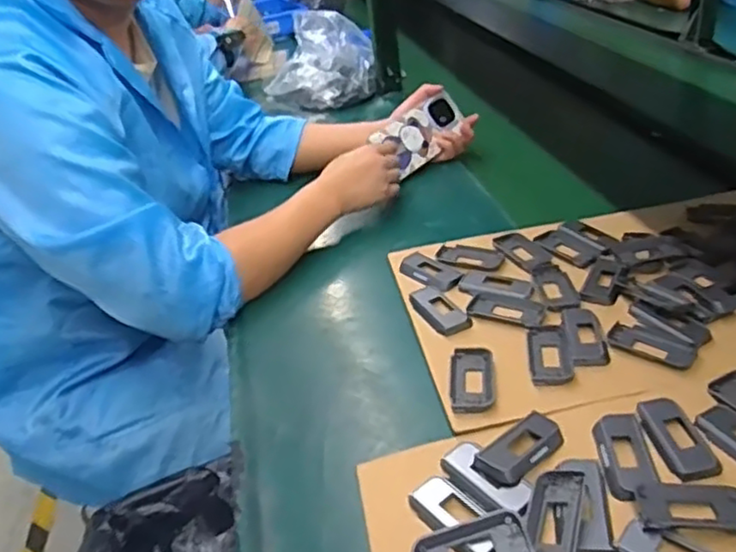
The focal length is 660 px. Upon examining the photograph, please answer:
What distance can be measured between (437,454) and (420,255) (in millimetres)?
287

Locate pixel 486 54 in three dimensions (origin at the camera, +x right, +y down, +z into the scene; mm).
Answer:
(442, -823, 2433)

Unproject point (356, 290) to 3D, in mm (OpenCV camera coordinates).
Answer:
(-12, 16, 732)

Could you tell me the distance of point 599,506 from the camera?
0.45 m

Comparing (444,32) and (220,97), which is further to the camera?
(444,32)

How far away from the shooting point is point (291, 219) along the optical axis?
784 millimetres

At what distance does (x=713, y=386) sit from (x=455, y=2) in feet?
6.36

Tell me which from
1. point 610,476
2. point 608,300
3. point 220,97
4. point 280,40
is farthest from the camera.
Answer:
point 280,40

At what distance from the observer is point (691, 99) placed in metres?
1.49

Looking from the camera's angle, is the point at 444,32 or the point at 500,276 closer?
the point at 500,276

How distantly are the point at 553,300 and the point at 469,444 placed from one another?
20.4 cm

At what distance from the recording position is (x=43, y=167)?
2.105 feet

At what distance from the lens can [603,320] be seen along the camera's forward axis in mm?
616

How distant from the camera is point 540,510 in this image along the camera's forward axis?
453 mm

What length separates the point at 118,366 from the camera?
2.828ft

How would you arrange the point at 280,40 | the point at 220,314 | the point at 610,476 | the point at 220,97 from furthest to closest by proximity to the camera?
1. the point at 280,40
2. the point at 220,97
3. the point at 220,314
4. the point at 610,476

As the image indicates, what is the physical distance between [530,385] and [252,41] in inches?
51.34

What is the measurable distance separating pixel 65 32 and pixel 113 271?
0.25 metres

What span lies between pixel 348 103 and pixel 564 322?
75.4cm

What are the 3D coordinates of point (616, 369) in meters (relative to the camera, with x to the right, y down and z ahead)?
(0.213, 0.080, 0.557)

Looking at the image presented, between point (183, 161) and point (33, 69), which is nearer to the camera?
point (33, 69)

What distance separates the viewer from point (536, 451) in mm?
490

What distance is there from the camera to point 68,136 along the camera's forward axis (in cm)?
64.8
